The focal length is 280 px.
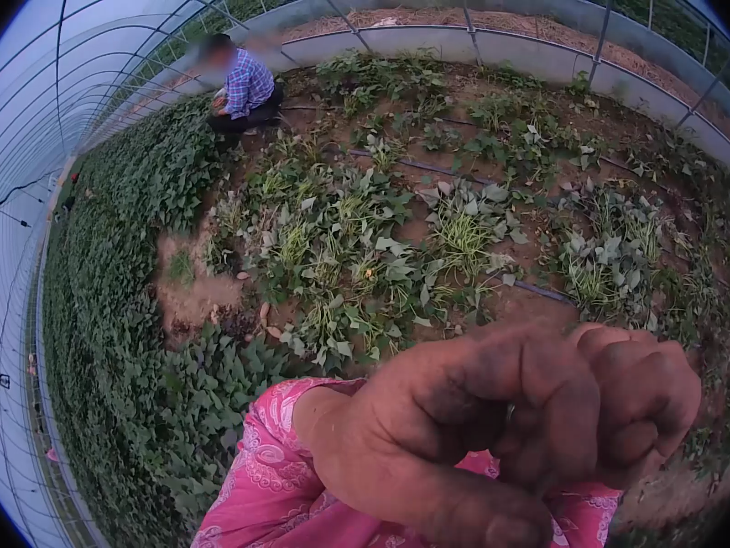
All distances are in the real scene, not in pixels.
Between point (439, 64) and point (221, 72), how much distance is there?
1.916 meters

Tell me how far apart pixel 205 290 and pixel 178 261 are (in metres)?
0.398

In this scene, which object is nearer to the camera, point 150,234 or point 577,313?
point 577,313

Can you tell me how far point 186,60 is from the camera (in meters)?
1.869

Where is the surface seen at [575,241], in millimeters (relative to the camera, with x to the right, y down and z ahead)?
(867, -130, 910)

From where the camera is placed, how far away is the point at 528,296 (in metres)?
1.049

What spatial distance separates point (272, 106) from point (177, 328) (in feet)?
5.195

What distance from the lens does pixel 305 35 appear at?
2107 millimetres

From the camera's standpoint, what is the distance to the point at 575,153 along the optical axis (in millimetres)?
988

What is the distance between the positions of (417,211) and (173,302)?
5.801 feet

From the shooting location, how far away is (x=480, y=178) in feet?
4.002

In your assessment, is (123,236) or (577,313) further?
(123,236)

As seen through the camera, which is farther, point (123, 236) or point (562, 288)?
point (123, 236)

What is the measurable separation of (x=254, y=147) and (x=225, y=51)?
1042mm

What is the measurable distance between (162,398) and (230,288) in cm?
88.0

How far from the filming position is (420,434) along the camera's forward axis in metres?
0.074

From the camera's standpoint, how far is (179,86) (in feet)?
7.469

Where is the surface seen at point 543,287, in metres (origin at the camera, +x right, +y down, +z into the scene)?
(0.746, 0.059, 1.003)

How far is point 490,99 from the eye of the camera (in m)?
1.163

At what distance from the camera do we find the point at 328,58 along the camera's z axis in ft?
5.221

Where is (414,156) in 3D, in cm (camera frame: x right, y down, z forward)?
(26.0, -61.7, 136.6)
